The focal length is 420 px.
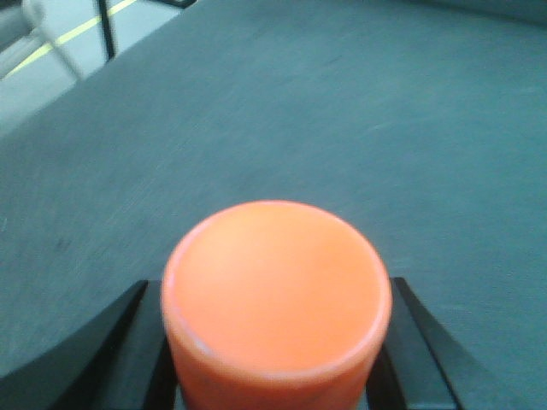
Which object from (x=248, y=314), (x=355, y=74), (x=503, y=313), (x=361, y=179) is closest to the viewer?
(x=248, y=314)

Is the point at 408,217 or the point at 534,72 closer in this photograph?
the point at 408,217

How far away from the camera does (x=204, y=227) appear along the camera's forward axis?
0.095 m

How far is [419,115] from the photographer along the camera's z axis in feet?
1.082

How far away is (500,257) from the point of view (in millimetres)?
242

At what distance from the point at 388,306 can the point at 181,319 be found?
39 millimetres

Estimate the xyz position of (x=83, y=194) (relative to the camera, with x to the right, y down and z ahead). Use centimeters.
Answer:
(-11.1, 0.5, 26.2)

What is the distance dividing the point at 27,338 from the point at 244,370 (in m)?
0.173

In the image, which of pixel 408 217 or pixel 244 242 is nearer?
pixel 244 242

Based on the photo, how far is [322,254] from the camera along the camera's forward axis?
0.295 feet

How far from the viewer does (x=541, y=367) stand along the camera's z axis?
19.9 centimetres

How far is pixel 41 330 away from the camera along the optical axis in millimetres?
203

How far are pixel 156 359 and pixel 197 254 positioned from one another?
0.83 inches

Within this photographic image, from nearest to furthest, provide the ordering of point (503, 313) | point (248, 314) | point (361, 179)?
1. point (248, 314)
2. point (503, 313)
3. point (361, 179)

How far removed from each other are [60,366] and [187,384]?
0.024m

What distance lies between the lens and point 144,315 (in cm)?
9.5

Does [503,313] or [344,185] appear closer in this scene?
[503,313]

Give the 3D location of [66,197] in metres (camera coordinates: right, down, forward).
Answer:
(-0.121, 0.007, 0.260)

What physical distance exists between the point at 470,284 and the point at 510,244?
43 millimetres

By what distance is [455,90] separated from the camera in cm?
35.8

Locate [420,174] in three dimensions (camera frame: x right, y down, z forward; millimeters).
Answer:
(104, -8, 284)

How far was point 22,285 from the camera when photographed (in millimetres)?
219

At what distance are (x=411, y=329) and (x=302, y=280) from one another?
2.6 centimetres
